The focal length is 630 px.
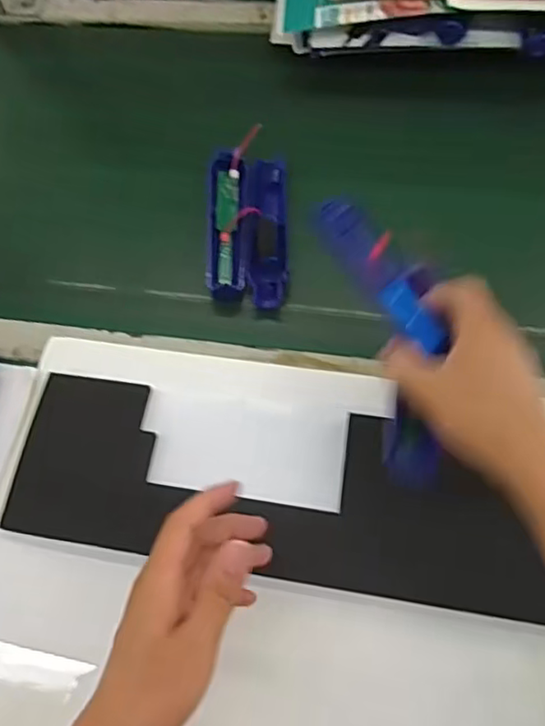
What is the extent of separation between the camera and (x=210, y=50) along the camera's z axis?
0.966 metres

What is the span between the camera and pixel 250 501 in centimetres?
48.5

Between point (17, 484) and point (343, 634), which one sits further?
point (17, 484)

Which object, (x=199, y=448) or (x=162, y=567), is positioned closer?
(x=162, y=567)

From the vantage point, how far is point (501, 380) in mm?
371

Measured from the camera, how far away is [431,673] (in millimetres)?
411

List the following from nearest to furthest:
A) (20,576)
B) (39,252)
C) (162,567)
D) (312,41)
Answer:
(162,567) → (20,576) → (312,41) → (39,252)

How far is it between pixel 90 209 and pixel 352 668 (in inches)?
31.43

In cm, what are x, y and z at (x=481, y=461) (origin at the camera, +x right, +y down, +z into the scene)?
(11.9, 5.6, 37.1)

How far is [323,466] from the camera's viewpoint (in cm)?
49.6

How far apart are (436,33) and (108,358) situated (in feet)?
1.517

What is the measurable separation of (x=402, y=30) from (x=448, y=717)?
0.608 m

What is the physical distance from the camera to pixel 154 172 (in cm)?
101.6

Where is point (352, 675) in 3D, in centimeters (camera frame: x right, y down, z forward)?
(5.1, 20.1, 41.7)

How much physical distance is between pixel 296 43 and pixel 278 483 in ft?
1.537

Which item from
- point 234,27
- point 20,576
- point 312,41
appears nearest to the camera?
point 20,576

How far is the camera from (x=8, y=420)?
512 mm

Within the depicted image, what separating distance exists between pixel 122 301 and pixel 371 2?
0.597 meters

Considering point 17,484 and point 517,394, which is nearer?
point 517,394

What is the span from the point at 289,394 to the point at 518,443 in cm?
21.3

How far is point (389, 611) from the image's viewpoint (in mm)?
421

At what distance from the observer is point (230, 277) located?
1.908 feet

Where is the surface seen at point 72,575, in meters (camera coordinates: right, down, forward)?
(-0.154, 0.163, 0.480)
